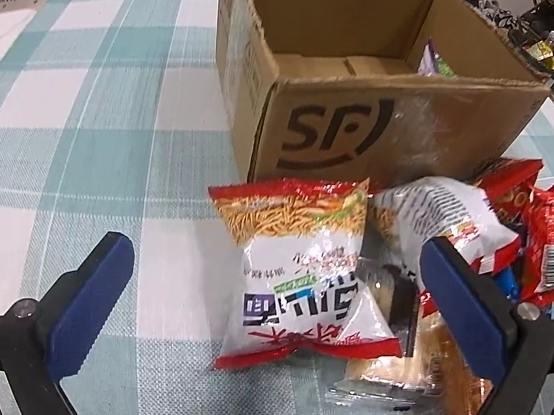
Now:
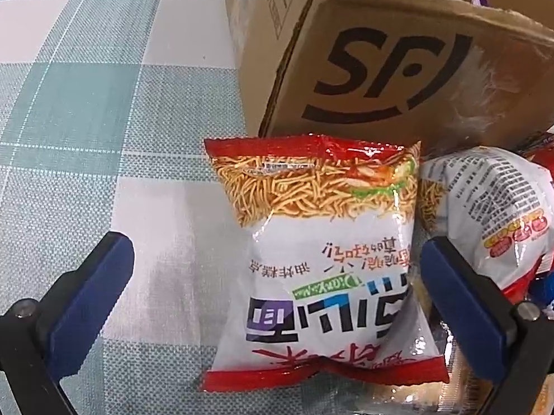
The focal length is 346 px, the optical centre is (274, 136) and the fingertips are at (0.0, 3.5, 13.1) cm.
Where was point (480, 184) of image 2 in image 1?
[421, 206]
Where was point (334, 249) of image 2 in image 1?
[301, 257]
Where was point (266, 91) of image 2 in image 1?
[249, 150]
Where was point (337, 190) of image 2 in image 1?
[301, 217]
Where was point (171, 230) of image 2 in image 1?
[186, 256]
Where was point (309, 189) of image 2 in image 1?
[282, 216]
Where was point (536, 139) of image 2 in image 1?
[490, 165]
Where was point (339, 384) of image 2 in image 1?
[317, 361]
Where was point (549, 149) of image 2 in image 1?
[495, 172]
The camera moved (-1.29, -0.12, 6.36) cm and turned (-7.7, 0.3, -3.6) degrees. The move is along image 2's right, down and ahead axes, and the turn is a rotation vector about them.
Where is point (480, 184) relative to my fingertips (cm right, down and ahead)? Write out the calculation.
Same point in image 1: (421, 206)
Lens distortion: too large to triangulate
Estimated depth ≈ 15.3 cm
Right of the camera ≈ 10.6 cm
Down from the camera ≈ 2.5 cm
Offset = (right, down, depth) - fingertips = (10.6, 2.5, 15.3) - (0.0, 3.5, 13.1) = (10.6, -1.0, 2.2) cm
Between the fingers? no
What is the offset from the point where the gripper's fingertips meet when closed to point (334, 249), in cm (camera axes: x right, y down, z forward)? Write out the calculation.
Same point in image 1: (301, 257)
Lens distortion: small
With the camera's turn undone = (301, 257) rotated by (7.7, -0.3, 3.6) degrees = (292, 208)
Parallax in x = 292 - 334 = -42 px
Pixels from centre = 292 - 274 = 18 px
Depth = (focal length * move right - pixels from centre * move ahead) / parallax = (346 * (-1.29) - 18 * 6.36) / (-42) = (-446.34 - 114.48) / (-42) = -560.82 / (-42) = 13.4 cm
Right of the camera ≈ 2.4 cm
Down from the camera ≈ 4.6 cm
Offset = (right, down, depth) - fingertips = (2.4, 4.6, 13.4) - (0.0, 3.5, 13.1) = (2.4, 1.1, 0.3) cm
Between the fingers? maybe
